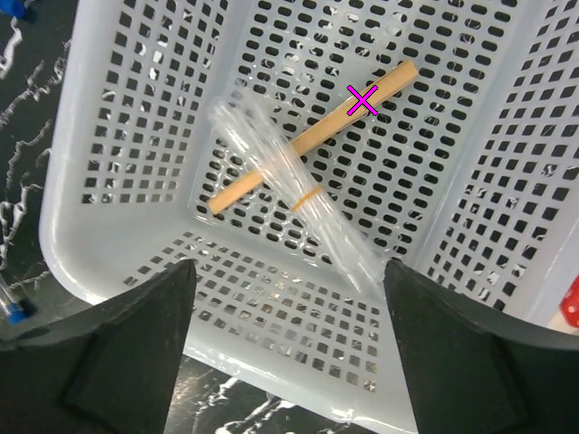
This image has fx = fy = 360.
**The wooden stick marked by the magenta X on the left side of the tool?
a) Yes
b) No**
b)

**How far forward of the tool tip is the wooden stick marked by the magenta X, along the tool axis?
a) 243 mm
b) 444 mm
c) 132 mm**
c)

